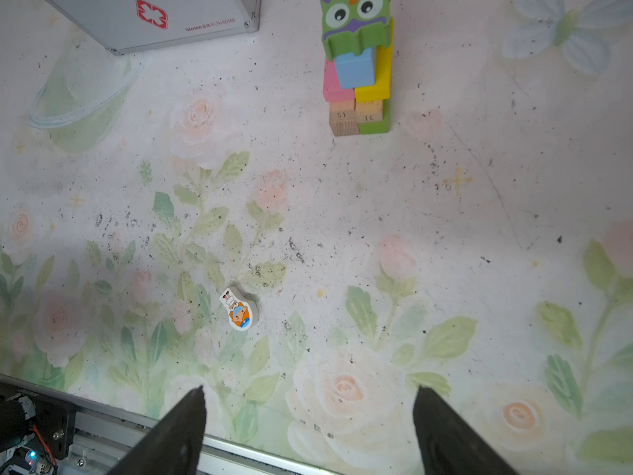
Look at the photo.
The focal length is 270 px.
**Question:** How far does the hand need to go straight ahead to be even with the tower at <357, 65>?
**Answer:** 18.6 centimetres from the fingertips.

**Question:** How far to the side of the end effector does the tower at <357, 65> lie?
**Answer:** Maybe 4.0 centimetres to the right.

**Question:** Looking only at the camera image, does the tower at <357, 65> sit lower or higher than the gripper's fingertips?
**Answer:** The tower at <357, 65> is higher in the camera image.

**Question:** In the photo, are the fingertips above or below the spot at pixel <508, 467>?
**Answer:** The fingertips appear above the spot at pixel <508, 467> in the photo.

